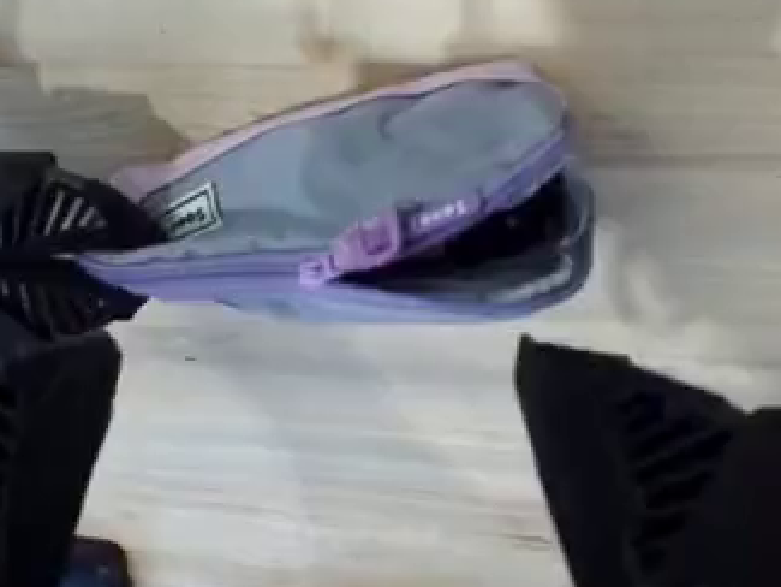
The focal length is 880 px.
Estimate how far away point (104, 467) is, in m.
0.522
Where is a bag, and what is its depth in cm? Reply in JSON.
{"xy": [388, 205], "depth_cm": 30.7}
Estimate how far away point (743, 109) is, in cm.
34.6
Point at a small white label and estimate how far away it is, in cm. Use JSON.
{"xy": [191, 217], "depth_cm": 37.5}
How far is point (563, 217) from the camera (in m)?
0.330
